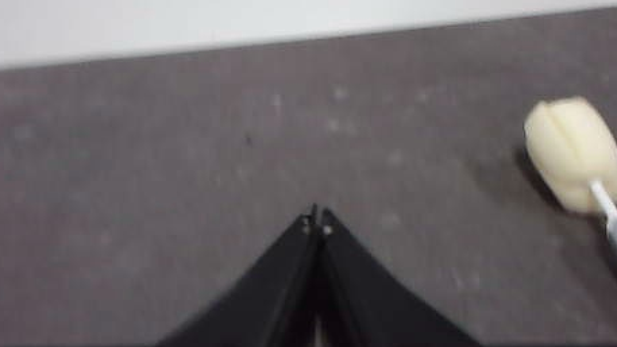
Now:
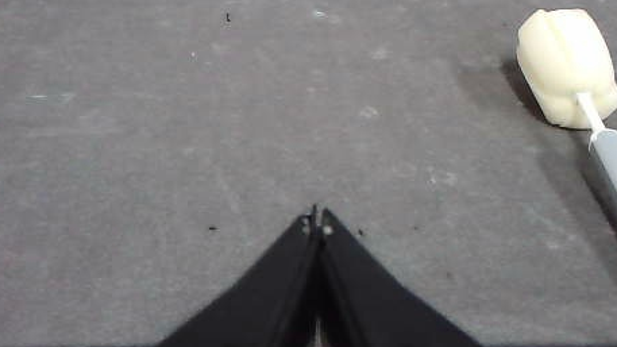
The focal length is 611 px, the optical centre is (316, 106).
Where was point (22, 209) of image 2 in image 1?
out of view
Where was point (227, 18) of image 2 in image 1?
[248, 141]
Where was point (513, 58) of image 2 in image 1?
[524, 150]
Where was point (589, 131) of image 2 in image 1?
[605, 219]
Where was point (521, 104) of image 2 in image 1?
[538, 196]
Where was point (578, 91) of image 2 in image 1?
[589, 179]
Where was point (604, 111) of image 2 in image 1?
out of view
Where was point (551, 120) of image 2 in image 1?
[568, 210]
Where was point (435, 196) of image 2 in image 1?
[462, 301]
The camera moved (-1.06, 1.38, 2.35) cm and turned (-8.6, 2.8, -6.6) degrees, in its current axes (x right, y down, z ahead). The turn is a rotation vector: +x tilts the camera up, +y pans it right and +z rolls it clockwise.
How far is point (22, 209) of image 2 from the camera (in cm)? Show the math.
Same point in image 1: out of view, so can't triangulate
Depth ≈ 29.7 cm
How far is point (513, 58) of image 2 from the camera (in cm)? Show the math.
Same point in image 1: (524, 150)
Lens distortion: small
Corrected for the turn = (524, 150) rotated by (8.6, -2.8, 6.6) degrees = (490, 80)
Parallax in x = 490 − 513 = -23 px
Pixels from centre = 490 − 316 = 174 px
Depth = (focal length × move right − pixels from centre × move ahead) ÷ parallax = (611 × (-1.06) − 174 × 2.35) ÷ (-23) = (-647.66 − 408.9) ÷ (-23) = -1056.56 ÷ (-23) = 45.9 cm
